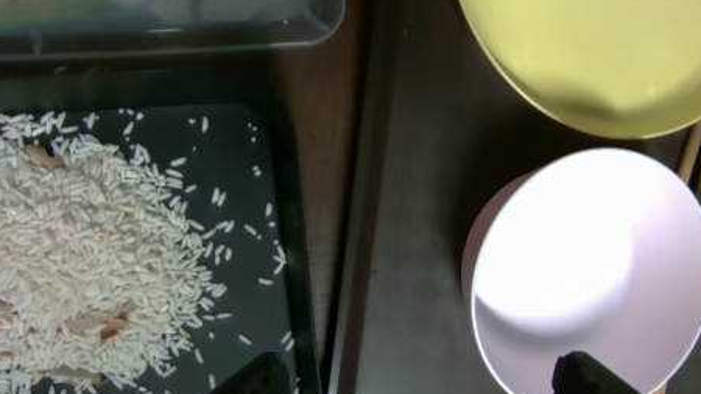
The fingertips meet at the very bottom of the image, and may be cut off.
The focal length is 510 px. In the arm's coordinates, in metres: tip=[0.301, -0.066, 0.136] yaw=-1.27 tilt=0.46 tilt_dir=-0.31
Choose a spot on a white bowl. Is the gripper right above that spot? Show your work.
White bowl: at (588, 263)
Where the gripper would land: (331, 247)
Gap right in the image ≈ 0.135 m
Gap up in the image ≈ -0.014 m
Image right, in the arm's axes = (cos(yaw), sin(yaw)) = (cos(-1.27), sin(-1.27)) = (0.296, -0.955)
Image up, in the arm's axes = (-sin(yaw), cos(yaw)) = (0.955, 0.296)
Move = gap right × image right + gap up × image up = 0.135 × (0.296, -0.955) + (-0.014) × (0.955, 0.296) = (0.027, -0.133) m
Goal = tip + move = (0.301, -0.066) + (0.027, -0.133) = (0.328, -0.199) m
Length of the move = √(0.027² + (-0.133)²) = 0.136 m
Lined up (within 0.02 m)? 0.136 ≥ 0.02, so no
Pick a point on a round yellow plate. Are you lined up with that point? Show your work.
Round yellow plate: at (622, 7)
Where the gripper would land: (331, 247)
Gap right in the image ≈ 0.146 m
Gap up in the image ≈ 0.120 m
Image right, in the arm's axes = (cos(yaw), sin(yaw)) = (cos(-1.27), sin(-1.27)) = (0.296, -0.955)
Image up, in the arm's axes = (-sin(yaw), cos(yaw)) = (0.955, 0.296)
Move = gap right × image right + gap up × image up = 0.146 × (0.296, -0.955) + 0.120 × (0.955, 0.296) = (0.158, -0.104) m
Goal = tip + move = (0.301, -0.066) + (0.158, -0.104) = (0.459, -0.170) m
Length of the move = √(0.158² + (-0.104)²) = 0.189 m
Lined up (within 0.02 m)? 0.189 ≥ 0.02, so no
